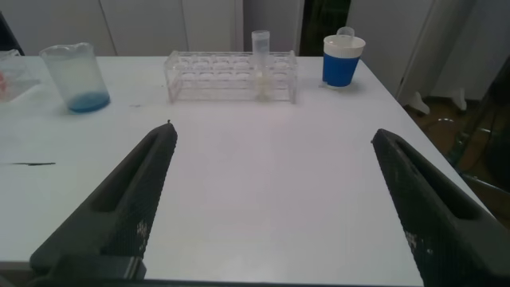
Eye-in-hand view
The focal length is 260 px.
1. The cup @ [344, 46]: how long?
11.4 cm
2. Could you tell me whether the cup @ [344, 46] would fit into a gap 12 cm wide? Write 1 for yes and 0 for no.
1
3. What's the distance to the cup @ [344, 46] from the camera position?
48.1 cm
